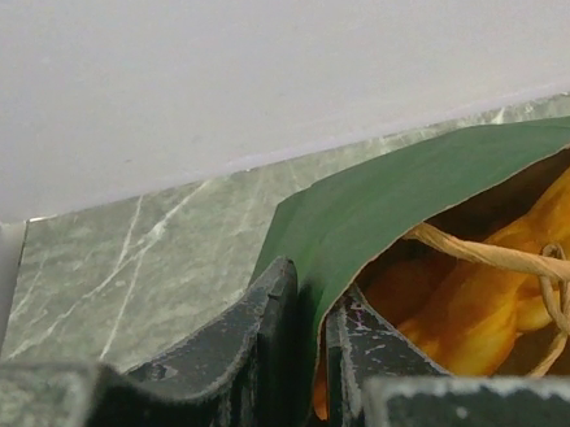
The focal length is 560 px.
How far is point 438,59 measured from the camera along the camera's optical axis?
1.412 feet

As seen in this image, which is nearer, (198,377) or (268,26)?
(198,377)

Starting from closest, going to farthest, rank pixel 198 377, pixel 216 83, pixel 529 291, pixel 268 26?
pixel 198 377
pixel 529 291
pixel 268 26
pixel 216 83

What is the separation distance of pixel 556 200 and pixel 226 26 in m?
0.291

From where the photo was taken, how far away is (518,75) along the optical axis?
0.445m

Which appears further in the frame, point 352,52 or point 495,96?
point 495,96

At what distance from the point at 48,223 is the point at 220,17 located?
272 millimetres

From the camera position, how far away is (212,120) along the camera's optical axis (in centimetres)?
47.3

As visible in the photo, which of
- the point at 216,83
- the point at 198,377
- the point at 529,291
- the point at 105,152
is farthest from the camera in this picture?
the point at 105,152

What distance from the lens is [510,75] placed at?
1.460 ft

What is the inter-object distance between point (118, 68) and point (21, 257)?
0.217 meters

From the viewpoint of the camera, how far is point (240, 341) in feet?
0.298

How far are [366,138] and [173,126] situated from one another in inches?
6.49

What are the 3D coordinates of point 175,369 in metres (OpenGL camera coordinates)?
(-0.015, -0.022, -0.080)

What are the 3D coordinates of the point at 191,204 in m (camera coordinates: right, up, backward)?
(-0.081, 0.008, -0.506)

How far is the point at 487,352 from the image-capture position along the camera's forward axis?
0.166 meters

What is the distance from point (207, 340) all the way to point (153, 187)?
449 millimetres

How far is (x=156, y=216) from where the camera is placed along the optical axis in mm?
510

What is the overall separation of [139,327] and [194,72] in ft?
0.669

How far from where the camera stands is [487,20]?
40.3 cm

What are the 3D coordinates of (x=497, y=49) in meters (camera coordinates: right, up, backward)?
(0.168, 0.128, -0.425)

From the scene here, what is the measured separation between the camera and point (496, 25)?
0.408 meters

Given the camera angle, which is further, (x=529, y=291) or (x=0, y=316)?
(x=0, y=316)
